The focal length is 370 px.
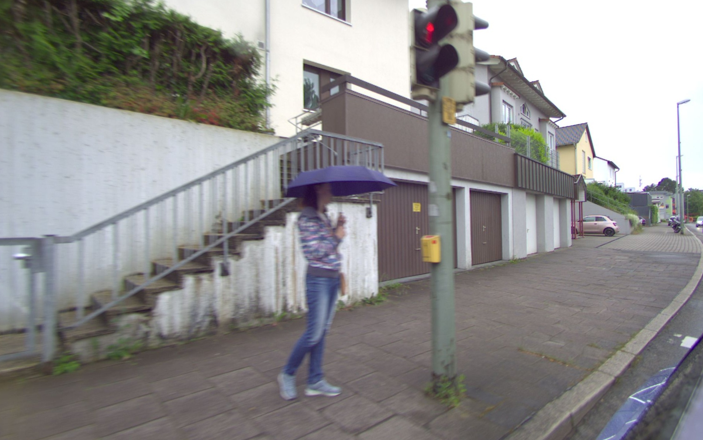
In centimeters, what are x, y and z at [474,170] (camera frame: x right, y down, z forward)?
(341, -132, 1014)

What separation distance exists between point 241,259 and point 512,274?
6.78 meters

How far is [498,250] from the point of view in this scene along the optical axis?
39.1 ft

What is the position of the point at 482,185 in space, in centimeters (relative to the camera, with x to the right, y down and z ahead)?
(381, -95, 1066)

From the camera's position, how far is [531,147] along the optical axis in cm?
1481

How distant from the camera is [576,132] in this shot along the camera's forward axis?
132 ft

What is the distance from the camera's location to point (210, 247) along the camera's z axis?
458 cm

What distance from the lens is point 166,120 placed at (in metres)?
5.07

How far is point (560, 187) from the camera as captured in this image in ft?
52.3

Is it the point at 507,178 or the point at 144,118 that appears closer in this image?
the point at 144,118

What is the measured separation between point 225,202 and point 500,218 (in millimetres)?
10191

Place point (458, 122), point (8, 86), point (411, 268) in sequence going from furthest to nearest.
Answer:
1. point (411, 268)
2. point (8, 86)
3. point (458, 122)

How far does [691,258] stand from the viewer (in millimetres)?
12183

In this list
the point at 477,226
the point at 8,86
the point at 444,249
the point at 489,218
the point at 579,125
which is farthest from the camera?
the point at 579,125

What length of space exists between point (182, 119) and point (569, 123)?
158 ft

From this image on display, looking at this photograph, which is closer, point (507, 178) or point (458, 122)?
point (458, 122)

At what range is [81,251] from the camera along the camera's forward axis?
4.00 m

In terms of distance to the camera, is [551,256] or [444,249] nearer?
[444,249]

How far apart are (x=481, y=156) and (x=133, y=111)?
8.66 m

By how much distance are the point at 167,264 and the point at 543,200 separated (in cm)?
1488

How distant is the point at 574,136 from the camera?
39.2 m

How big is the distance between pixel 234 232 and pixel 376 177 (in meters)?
2.46

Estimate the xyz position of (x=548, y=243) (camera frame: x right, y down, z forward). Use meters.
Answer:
(8.12, 0.92, 15.18)
